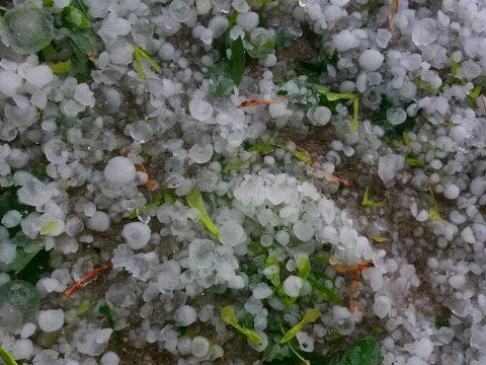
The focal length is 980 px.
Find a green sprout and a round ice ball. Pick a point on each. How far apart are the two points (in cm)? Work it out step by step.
Green sprout: pixel (203, 212), depth ≈ 54.6 cm
Round ice ball: pixel (15, 304), depth ≈ 51.4 cm
Difference in the image plane ≈ 10.7 cm
Depth difference = 54.6 − 51.4 = 3.2 cm
Distance = √(difference in the image plane² + depth difference²) = √(10.7² + 3.2²) = 11.2 cm
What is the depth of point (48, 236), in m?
0.53
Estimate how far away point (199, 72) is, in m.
0.58
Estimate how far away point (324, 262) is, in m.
0.57
